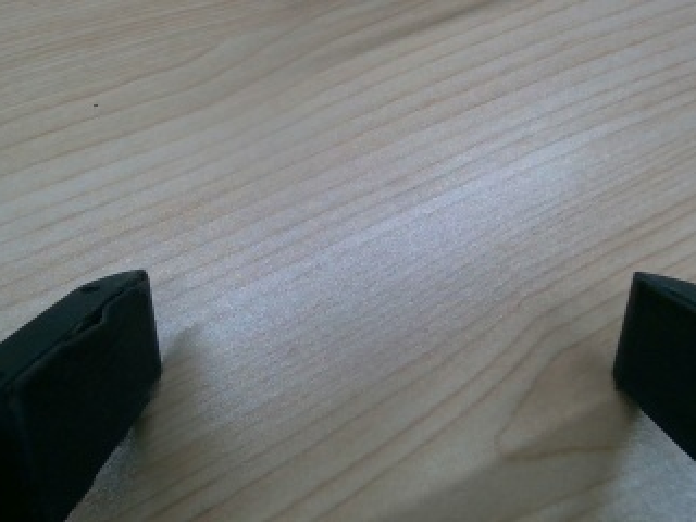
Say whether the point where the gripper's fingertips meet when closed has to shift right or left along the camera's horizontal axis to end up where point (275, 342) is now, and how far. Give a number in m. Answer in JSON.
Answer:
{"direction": "left", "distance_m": 0.022}

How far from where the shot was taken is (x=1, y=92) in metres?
0.13

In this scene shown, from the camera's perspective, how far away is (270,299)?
0.10m

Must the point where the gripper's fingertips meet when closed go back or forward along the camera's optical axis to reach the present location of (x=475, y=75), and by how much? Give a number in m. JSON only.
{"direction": "forward", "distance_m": 0.021}

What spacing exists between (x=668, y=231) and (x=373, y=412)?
8.3 centimetres

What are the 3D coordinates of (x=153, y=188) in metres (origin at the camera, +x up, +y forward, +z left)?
(0.018, 0.116, 0.048)

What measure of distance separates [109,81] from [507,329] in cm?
12.5

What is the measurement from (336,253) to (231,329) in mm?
29

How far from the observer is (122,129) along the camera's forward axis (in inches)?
4.89

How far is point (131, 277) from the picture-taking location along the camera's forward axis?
3.14 inches

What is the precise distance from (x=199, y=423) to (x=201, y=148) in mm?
68

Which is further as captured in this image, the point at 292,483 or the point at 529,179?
the point at 529,179

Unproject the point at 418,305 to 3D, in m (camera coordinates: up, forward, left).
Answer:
(-0.010, 0.104, -0.015)

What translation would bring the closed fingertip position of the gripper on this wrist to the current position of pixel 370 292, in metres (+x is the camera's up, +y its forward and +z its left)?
(0.001, -0.009, 0.002)

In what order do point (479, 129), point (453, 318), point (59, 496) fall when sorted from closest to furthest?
point (59, 496), point (453, 318), point (479, 129)

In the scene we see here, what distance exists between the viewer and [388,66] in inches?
5.36

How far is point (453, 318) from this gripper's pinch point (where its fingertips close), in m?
0.02

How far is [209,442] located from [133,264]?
0.04 m

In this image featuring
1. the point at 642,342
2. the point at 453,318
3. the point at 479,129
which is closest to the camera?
the point at 642,342

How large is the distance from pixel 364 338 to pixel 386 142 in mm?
53

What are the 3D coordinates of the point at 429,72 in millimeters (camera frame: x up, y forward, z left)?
(54, 135, -23)

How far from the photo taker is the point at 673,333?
2.95 inches

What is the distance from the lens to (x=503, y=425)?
93 millimetres

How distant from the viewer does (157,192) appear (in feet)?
0.38

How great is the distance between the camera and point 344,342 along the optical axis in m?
0.10

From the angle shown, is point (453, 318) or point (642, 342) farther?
point (453, 318)
